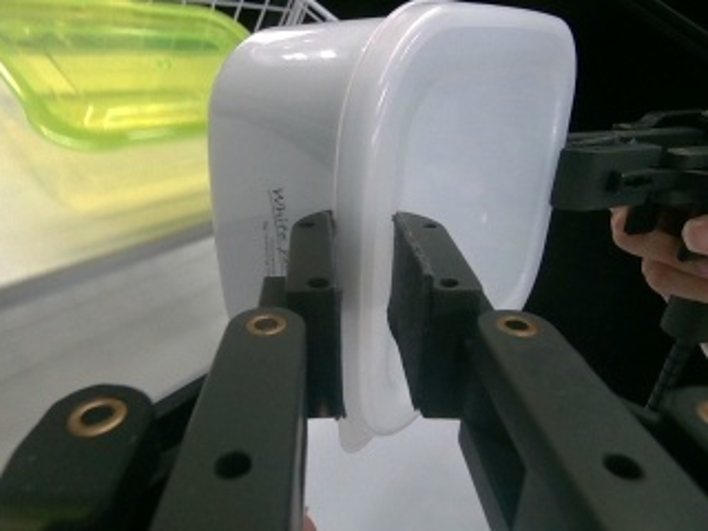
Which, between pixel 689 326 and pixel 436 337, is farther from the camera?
pixel 689 326

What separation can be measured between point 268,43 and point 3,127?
0.155m

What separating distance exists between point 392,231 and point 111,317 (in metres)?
0.290

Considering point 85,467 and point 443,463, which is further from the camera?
point 443,463

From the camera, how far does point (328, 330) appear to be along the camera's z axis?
0.271 ft

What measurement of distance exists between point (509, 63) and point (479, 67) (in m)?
0.019

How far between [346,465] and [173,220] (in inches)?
10.87

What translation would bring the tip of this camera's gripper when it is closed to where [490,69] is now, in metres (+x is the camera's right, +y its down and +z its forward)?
(0.043, -0.058, 0.046)

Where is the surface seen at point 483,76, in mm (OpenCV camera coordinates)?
(41, -60, 153)

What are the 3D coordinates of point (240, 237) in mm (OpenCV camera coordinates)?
(-39, -9, 163)

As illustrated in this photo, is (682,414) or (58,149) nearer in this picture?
(682,414)

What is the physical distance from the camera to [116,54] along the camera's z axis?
248 mm

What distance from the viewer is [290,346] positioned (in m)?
0.069

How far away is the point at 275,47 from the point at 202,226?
0.114 meters

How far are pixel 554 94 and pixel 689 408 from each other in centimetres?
14.7

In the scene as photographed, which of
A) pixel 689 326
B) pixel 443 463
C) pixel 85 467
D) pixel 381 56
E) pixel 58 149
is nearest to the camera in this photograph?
pixel 85 467

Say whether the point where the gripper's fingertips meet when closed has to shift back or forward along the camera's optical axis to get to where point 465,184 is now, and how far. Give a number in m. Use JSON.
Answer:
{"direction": "forward", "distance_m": 0.069}

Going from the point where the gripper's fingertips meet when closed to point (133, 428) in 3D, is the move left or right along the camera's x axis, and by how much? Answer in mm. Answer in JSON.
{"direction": "left", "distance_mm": 26}

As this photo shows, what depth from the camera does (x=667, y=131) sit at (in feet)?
0.723

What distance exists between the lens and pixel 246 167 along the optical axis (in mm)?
152

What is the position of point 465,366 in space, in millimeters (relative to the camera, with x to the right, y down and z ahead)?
(19, 17, 84)

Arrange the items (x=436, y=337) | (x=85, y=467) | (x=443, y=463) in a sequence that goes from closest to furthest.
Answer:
1. (x=85, y=467)
2. (x=436, y=337)
3. (x=443, y=463)

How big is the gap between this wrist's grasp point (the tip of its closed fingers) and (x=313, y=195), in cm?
3.4

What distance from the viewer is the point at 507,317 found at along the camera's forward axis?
0.079 meters

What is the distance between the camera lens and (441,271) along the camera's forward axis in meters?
0.087

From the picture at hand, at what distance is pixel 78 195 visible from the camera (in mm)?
209

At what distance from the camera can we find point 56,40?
0.224 metres
